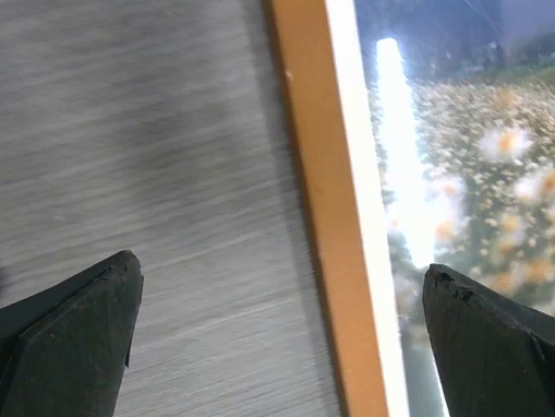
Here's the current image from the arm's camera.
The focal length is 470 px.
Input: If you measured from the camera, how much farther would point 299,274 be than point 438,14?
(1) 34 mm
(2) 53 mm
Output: 1
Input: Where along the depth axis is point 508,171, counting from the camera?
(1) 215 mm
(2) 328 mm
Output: 1
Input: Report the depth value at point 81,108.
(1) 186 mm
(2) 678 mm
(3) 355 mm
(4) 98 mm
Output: 1
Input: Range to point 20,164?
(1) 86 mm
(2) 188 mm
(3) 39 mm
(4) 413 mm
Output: 2
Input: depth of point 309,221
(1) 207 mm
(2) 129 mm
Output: 1
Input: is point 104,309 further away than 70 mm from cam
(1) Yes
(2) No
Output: 1
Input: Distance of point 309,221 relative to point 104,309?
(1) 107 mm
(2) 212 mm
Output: 1
